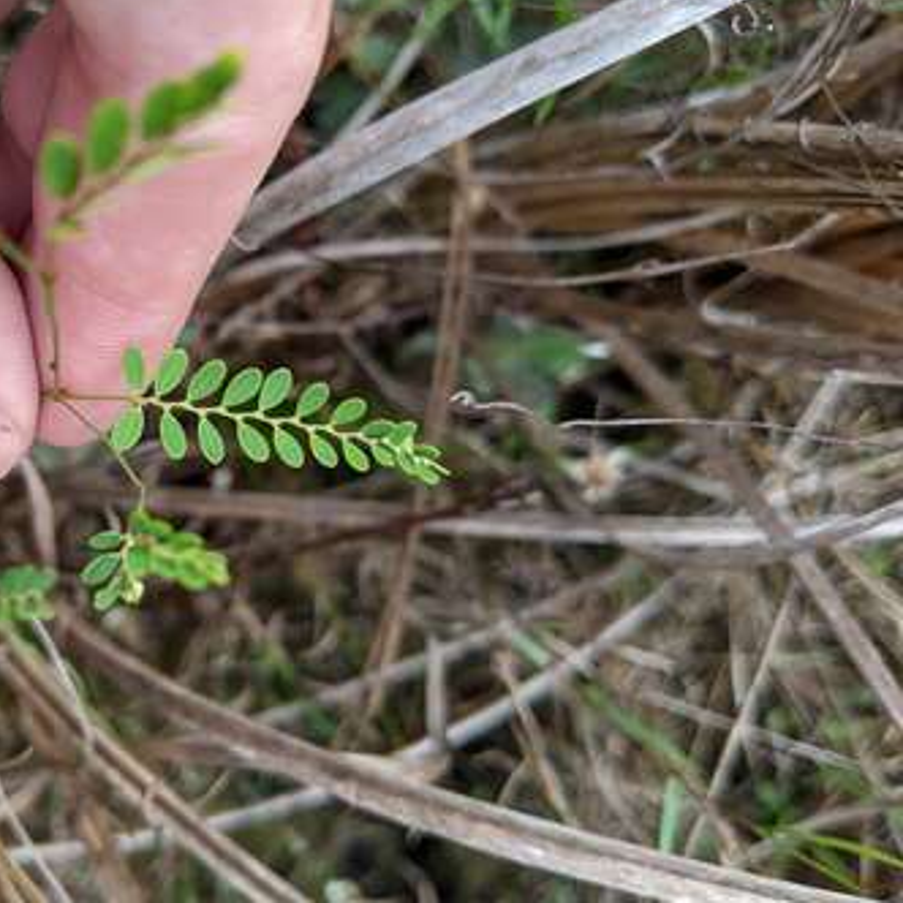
Operator: Estimate depth: the leaf-flower plant @ (175, 376).
Robot: Roughly 170 millimeters.
